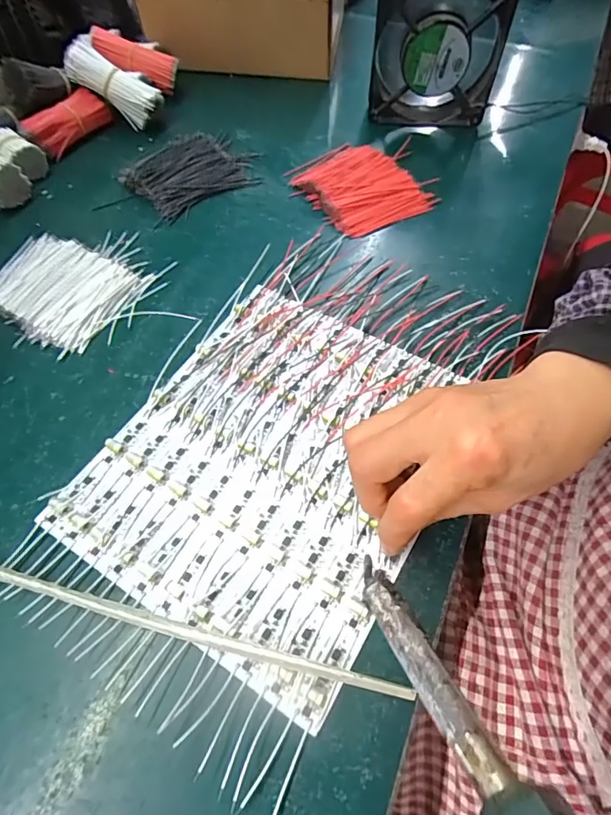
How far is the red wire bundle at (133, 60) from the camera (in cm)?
50.4
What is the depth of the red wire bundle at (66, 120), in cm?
48.3
